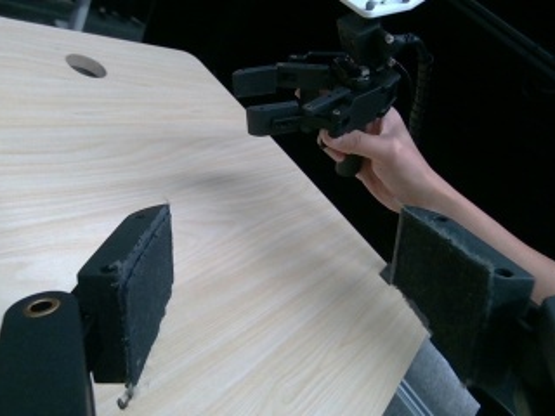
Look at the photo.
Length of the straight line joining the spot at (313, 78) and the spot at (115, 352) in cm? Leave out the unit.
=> 31.5
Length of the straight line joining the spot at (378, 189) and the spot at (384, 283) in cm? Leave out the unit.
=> 17.9
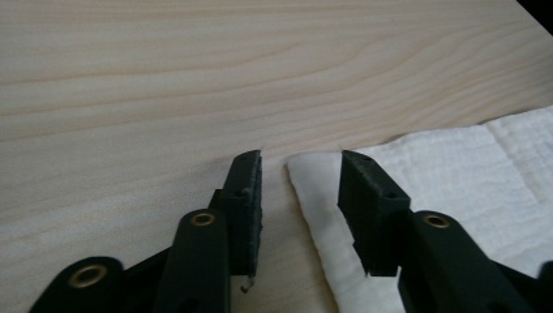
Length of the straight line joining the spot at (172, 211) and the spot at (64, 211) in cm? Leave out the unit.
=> 3.4
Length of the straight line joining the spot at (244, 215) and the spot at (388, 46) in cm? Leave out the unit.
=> 17.4
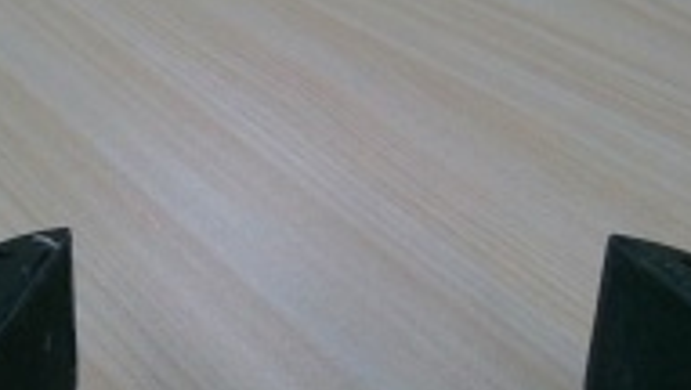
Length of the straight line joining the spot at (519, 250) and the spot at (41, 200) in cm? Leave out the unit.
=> 10.9
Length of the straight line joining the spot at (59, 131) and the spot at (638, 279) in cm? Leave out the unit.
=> 14.7
